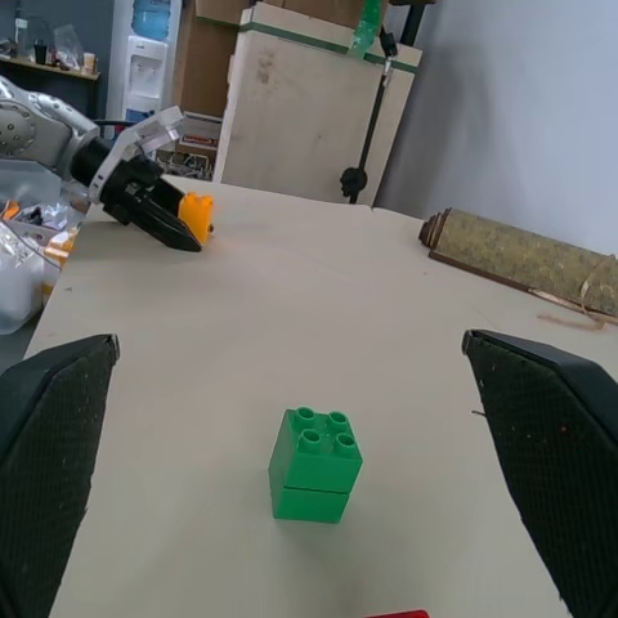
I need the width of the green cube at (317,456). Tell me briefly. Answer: Something like 4.0cm.
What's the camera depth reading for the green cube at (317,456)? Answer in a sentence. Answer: The camera is 21.4cm from the green cube at (317,456).
